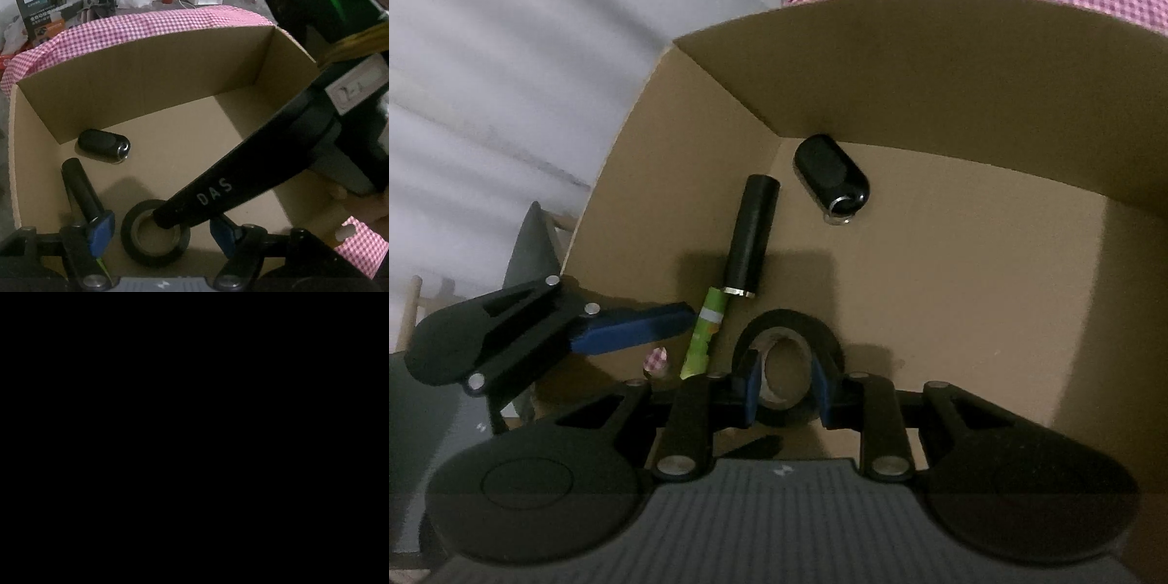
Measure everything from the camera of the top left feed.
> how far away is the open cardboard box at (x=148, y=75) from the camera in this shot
Roughly 247 mm
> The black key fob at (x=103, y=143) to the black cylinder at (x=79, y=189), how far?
Roughly 61 mm
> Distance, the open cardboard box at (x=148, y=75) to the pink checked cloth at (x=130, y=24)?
Roughly 217 mm
